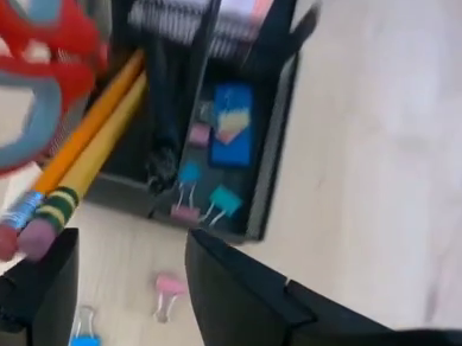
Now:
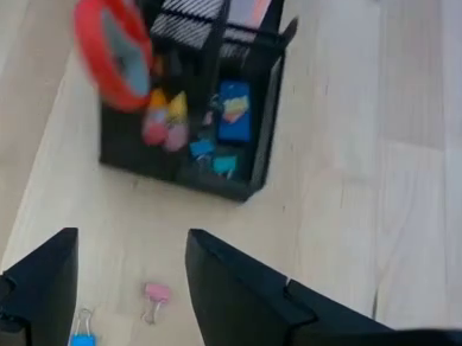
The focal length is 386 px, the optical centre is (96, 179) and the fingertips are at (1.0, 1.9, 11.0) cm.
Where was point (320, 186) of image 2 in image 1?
[366, 157]
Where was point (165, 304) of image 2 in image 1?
[179, 299]
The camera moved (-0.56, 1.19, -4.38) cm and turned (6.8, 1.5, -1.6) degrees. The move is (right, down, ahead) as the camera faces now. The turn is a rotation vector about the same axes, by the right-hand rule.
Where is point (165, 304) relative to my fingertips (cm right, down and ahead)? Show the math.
Same point in image 1: (179, 299)
Lens distortion: small
Without the rotation = (179, 299) rotated by (-6.8, -1.5, 1.6) degrees = (168, 353)
Parallax in y = 353 - 304 = 49 px
Pixels from centre = 353 - 179 = 174 px
Depth = (focal length · move down - pixels from centre · move ahead) / parallax = (386 · 1.19 - 174 · (-4.38)) / 49 = (459.34 - (-762.12)) / 49 = 1221.46 / 49 = 24.9 cm
Right of the camera = (x - centre x) · depth / focal length = (165 - 96) · 24.9 / 386 = 4.5 cm
Down from the camera = (y - centre y) · depth / focal length = (304 - 179) · 24.9 / 386 = 8.1 cm
Offset = (right, down, depth) - fingertips = (4.5, 8.1, 24.9) - (1.0, 1.9, 11.0) = (3.5, 6.2, 13.9) cm
Would closing now pinch that exact spot? no
